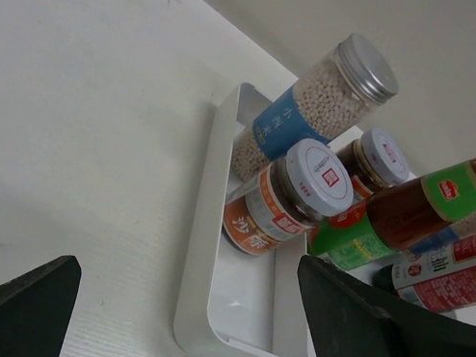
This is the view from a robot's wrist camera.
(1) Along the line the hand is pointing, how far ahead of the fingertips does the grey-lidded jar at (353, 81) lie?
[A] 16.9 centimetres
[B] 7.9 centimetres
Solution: A
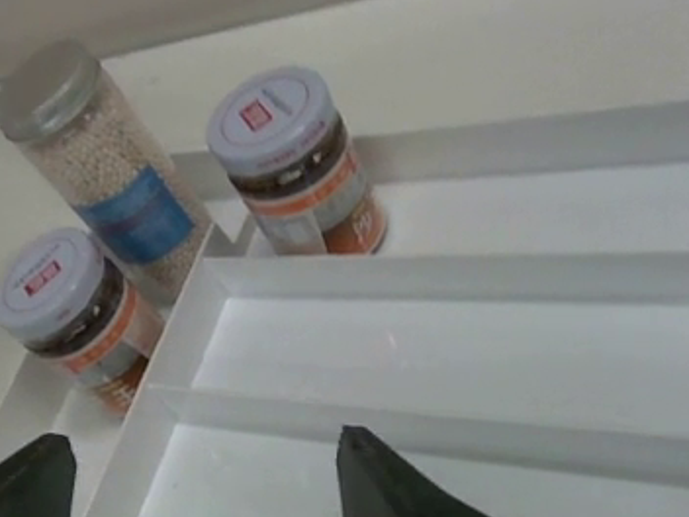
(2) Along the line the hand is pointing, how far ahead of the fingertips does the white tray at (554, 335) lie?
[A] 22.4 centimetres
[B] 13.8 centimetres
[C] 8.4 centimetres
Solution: B
